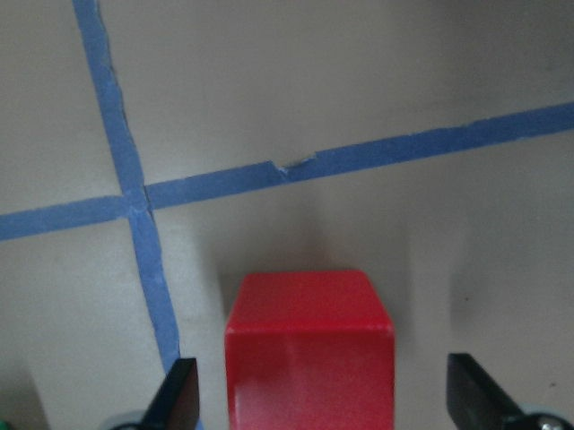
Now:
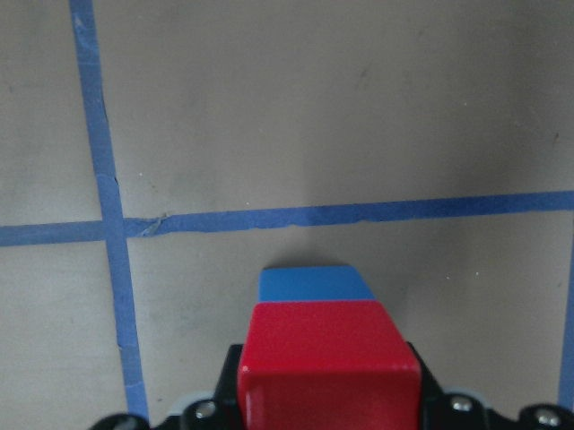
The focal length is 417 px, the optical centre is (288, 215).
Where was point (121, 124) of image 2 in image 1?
out of view
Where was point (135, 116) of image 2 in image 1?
out of view
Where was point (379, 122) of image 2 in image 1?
out of view
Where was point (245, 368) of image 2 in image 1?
moved
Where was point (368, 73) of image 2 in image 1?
out of view
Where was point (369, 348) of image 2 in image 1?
moved
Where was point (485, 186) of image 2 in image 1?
out of view
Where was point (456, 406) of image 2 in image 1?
on the gripper
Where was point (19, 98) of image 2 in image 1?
out of view
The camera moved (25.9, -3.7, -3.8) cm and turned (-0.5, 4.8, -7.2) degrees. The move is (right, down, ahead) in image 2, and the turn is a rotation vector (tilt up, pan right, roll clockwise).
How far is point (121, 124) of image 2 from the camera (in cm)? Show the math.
Match in image 1: out of view, so can't triangulate
Estimated depth ≈ 19.4 cm
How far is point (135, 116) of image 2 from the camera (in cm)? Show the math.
Match in image 1: out of view, so can't triangulate
Estimated depth ≈ 19.4 cm
